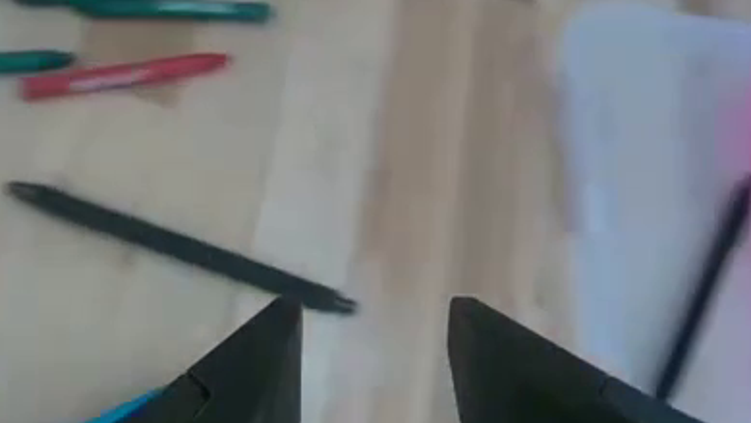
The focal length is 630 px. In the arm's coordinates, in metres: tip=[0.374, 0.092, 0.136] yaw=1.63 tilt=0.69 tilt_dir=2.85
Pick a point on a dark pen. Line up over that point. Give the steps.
Dark pen: pixel (705, 290)
Where the gripper would land: (243, 361)
Offset right in the picture ≈ 0.232 m
Offset up in the picture ≈ 0.037 m
Picture right, in the arm's axes = (cos(yaw), sin(yaw)) = (cos(1.63), sin(1.63)) = (-0.059, 0.998)
Picture up, in the arm's axes = (-sin(yaw), cos(yaw)) = (-0.998, -0.059)
Move = offset right × picture right + offset up × picture up = 0.232 × (-0.059, 0.998) + 0.037 × (-0.998, -0.059) = (-0.051, 0.229) m
Goal = tip + move = (0.374, 0.092) + (-0.051, 0.229) = (0.323, 0.321) m
Length of the move = √((-0.051)² + 0.229²) = 0.235 m
Lined up before moving (within 0.02 m)? 0.235 ≥ 0.02, so no
